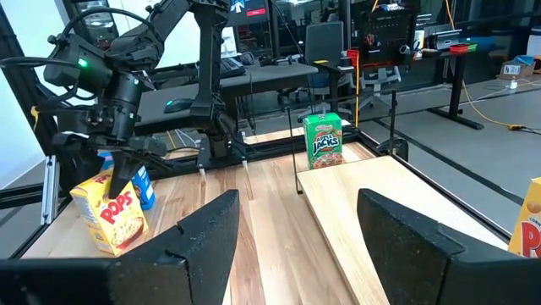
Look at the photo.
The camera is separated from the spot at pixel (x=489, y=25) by 4.50 m.
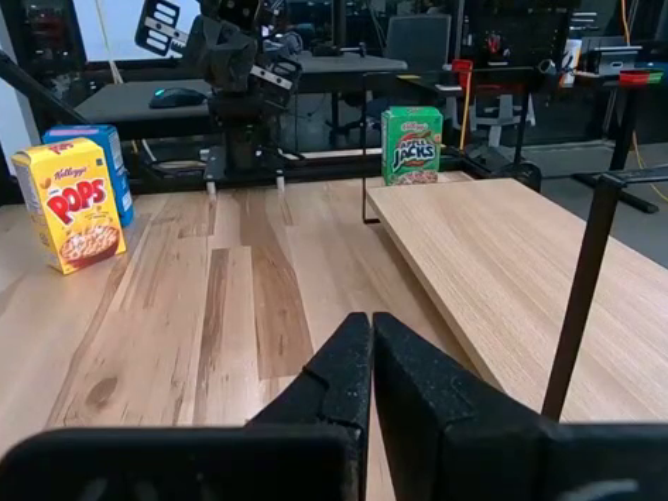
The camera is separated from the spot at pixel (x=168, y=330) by 0.39 m.
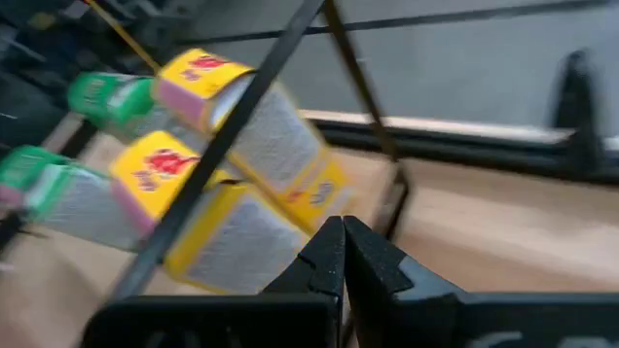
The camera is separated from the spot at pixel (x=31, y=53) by 2.58 m.
